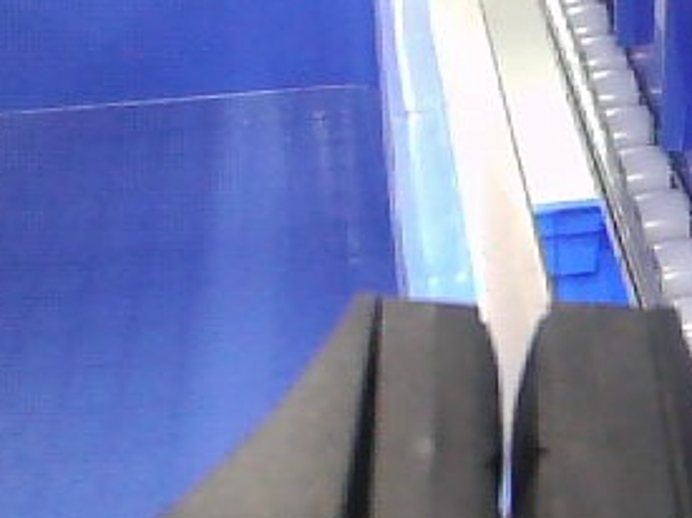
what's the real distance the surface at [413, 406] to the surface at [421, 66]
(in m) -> 0.246
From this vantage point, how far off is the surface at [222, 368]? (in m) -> 0.483
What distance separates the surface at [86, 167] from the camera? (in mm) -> 588
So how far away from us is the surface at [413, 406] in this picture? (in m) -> 0.103
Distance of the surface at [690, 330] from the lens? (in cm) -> 50.1
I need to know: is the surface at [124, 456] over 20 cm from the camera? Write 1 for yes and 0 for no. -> 1
